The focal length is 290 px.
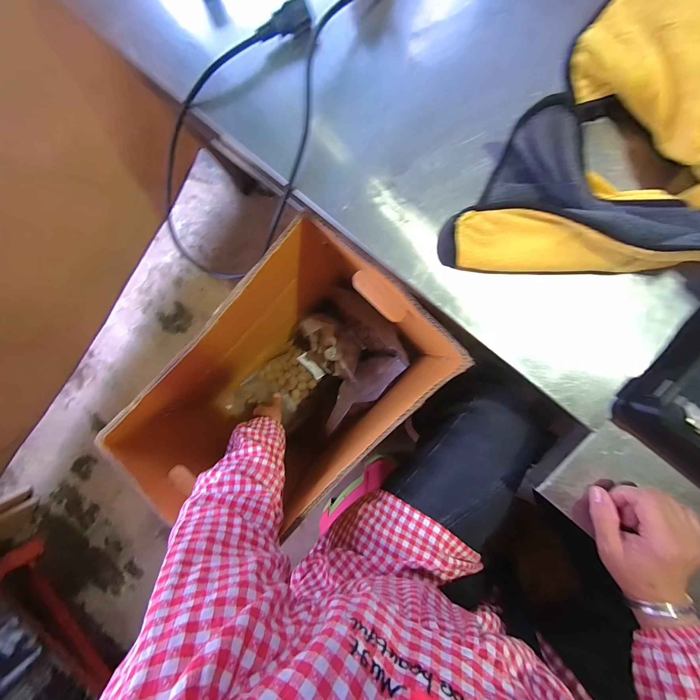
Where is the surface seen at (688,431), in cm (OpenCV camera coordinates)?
(31.0, 7.5, 27.0)

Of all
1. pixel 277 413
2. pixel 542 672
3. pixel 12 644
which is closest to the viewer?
pixel 542 672

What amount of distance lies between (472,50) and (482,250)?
0.754 feet

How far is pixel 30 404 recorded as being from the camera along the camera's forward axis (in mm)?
813

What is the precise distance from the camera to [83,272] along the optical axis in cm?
75.3

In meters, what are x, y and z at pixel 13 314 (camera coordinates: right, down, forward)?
(-0.808, -0.086, 0.708)

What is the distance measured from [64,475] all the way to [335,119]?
1334 millimetres

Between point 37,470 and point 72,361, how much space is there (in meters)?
0.466

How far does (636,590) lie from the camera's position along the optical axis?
274 mm

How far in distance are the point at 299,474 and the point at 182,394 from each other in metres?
0.336

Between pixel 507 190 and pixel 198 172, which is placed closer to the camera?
pixel 507 190

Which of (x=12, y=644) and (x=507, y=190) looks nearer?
(x=507, y=190)

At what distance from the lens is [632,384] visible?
0.980ft

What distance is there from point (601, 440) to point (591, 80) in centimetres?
36.2

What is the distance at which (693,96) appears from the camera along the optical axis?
25.2 cm

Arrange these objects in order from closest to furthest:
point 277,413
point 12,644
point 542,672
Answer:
point 542,672
point 277,413
point 12,644

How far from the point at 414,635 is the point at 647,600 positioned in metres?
0.247

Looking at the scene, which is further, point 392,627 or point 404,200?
point 404,200

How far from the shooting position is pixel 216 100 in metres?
0.335

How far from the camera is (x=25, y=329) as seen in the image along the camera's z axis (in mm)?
746

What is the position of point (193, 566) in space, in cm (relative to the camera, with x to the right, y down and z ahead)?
(-12.1, 16.6, 22.6)

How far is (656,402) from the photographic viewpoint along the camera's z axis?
0.901 feet

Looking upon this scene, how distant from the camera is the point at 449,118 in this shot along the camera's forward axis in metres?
0.319
